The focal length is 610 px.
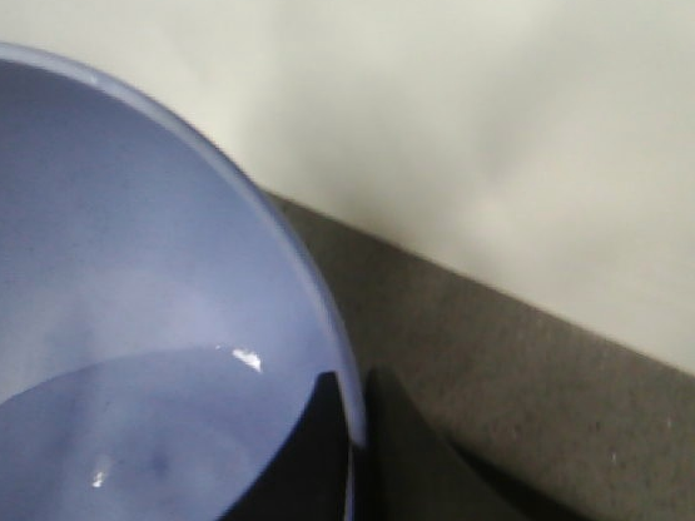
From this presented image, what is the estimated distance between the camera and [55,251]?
5.87 inches

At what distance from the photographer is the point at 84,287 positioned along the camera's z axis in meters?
0.152

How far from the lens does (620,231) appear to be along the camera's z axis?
336 mm

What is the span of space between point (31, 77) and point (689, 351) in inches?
14.25

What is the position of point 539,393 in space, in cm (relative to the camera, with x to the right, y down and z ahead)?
(10.9, 7.6, 34.9)

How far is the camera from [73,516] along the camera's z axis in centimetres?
15.0

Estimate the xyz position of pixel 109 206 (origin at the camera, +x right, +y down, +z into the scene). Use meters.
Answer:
(-0.055, -0.013, 0.142)

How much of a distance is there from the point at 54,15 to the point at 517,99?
37.8 centimetres

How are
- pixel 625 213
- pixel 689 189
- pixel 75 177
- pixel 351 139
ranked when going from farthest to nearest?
pixel 351 139 → pixel 625 213 → pixel 689 189 → pixel 75 177

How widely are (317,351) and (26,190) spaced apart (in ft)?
0.247

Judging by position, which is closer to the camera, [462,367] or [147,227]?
[147,227]

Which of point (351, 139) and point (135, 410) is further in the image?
point (351, 139)

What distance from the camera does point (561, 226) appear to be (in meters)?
0.358

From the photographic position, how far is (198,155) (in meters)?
0.126

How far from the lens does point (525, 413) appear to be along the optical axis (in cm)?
34.3

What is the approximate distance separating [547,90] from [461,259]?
0.139 metres

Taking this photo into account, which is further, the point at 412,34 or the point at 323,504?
the point at 412,34

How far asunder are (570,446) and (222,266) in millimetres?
259

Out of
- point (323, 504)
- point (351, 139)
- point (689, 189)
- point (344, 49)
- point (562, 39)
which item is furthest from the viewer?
point (351, 139)

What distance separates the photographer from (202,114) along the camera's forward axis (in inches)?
18.84

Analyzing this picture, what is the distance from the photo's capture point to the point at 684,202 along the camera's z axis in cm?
30.2

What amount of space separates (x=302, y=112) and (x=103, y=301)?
0.921 feet

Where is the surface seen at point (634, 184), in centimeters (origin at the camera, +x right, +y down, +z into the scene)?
(14.6, -3.9, 31.0)
